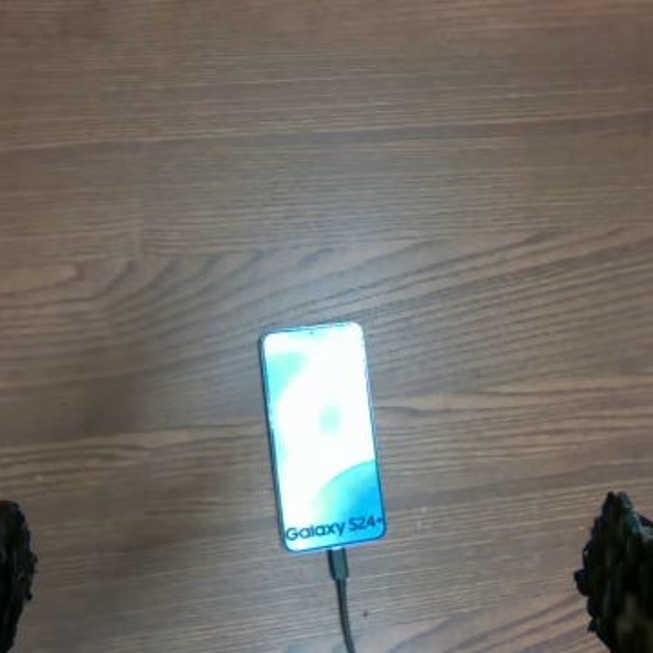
1. What is the distance that the fingertips are from the glowing phone?
a. 673 mm
b. 333 mm
c. 473 mm
d. 234 mm
b
